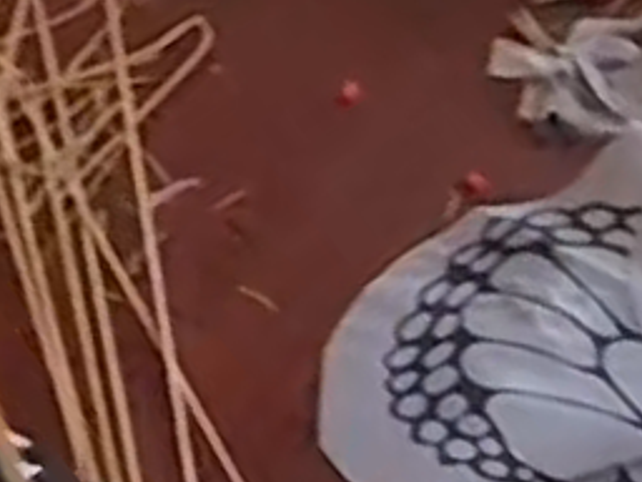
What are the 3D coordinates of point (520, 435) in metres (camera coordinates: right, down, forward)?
(0.098, 0.095, 0.789)

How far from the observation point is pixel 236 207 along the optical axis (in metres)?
0.907

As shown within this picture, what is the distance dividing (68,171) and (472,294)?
24.4 cm

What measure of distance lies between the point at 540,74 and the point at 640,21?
0.071 metres

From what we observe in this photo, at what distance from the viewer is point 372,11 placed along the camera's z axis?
995 millimetres

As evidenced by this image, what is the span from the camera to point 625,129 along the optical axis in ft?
2.975

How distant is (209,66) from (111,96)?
0.203 feet

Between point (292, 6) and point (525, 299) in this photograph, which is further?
point (292, 6)

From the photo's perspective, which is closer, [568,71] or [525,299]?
[525,299]

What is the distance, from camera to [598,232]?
0.866 m

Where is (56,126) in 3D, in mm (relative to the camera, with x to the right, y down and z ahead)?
(-155, -67, 944)

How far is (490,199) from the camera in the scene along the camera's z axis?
90.1 cm

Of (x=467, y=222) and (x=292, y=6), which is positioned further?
(x=292, y=6)

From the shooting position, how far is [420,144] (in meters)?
0.934

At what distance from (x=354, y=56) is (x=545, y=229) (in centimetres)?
17.7

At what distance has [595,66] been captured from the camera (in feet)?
3.113

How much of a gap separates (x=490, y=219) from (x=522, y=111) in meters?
0.089

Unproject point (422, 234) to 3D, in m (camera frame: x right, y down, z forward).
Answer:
(0.056, -0.003, 0.888)

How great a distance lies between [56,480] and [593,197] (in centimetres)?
33.8

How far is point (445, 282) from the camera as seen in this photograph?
86.5cm

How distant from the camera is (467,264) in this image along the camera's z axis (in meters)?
0.871
